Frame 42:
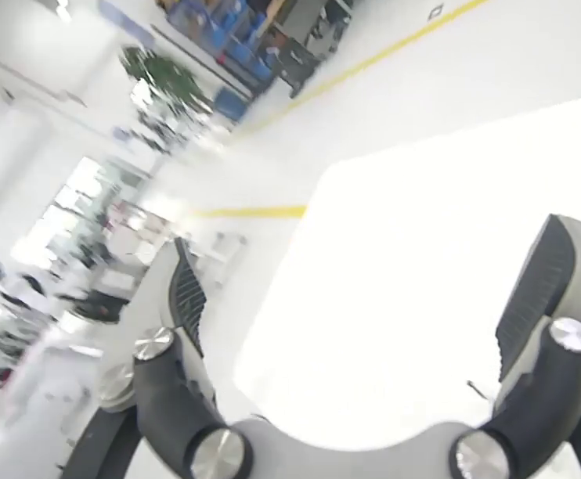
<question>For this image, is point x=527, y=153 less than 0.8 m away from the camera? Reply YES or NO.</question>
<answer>YES</answer>
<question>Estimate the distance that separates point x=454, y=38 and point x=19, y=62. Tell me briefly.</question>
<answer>Best guess: 7.10 m.</answer>
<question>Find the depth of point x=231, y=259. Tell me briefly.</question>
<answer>Approximately 3.22 m.</answer>
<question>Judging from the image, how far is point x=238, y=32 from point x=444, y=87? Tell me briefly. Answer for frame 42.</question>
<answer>About 3.67 m apart.</answer>
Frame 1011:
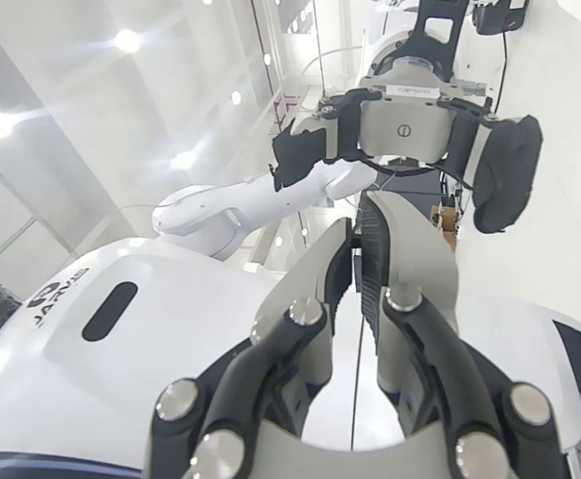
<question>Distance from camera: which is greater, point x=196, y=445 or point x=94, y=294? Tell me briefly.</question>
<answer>Point x=94, y=294 is further.</answer>
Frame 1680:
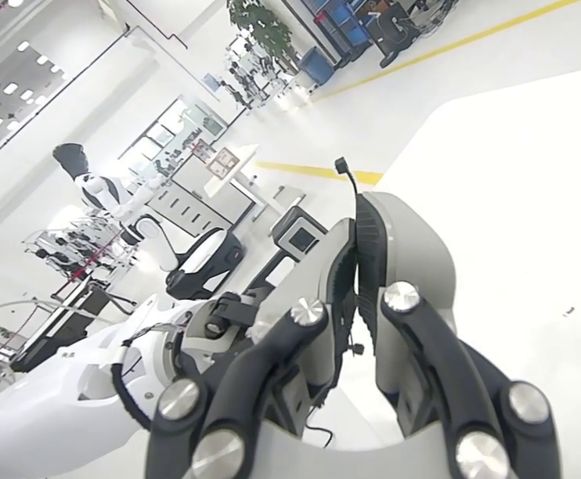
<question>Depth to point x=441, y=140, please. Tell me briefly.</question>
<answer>Somewhere near 0.64 m.</answer>
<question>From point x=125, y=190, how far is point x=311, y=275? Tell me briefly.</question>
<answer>Somewhere around 3.03 m.</answer>
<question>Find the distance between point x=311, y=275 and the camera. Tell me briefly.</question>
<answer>It's roughly 0.10 m from the lens.</answer>
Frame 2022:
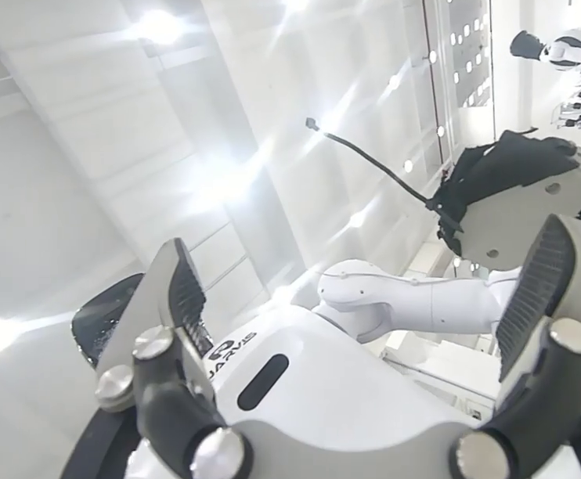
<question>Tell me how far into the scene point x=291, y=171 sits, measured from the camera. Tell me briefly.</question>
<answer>It's roughly 5.77 m from the lens.</answer>
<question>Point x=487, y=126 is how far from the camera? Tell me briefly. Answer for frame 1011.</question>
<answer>The depth is 0.17 m.</answer>
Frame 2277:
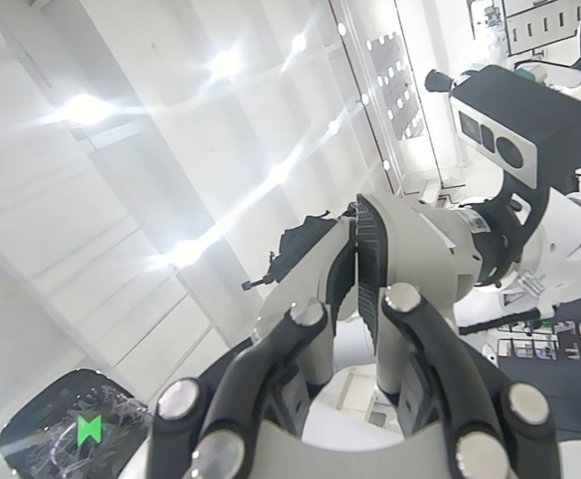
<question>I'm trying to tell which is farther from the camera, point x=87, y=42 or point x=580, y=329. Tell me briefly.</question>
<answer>Point x=87, y=42 is further.</answer>
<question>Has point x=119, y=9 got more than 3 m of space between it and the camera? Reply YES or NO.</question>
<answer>YES</answer>
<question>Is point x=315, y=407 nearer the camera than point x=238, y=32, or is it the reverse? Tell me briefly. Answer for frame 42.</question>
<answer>Point x=315, y=407 sits closer.</answer>
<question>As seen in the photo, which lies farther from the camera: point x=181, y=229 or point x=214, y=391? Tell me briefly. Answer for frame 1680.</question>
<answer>My answer is point x=181, y=229.</answer>
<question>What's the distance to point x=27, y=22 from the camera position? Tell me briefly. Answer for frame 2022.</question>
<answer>4.15 m or so.</answer>
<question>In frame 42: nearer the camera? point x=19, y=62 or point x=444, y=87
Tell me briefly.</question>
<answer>Point x=444, y=87, it seems.</answer>
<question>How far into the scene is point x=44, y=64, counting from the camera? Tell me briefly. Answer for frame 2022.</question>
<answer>Point x=44, y=64 sits about 4.31 m away.</answer>
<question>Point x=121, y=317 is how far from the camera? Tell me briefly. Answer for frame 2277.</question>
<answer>Approximately 5.38 m.</answer>
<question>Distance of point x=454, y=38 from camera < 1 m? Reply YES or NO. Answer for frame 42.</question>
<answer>NO</answer>
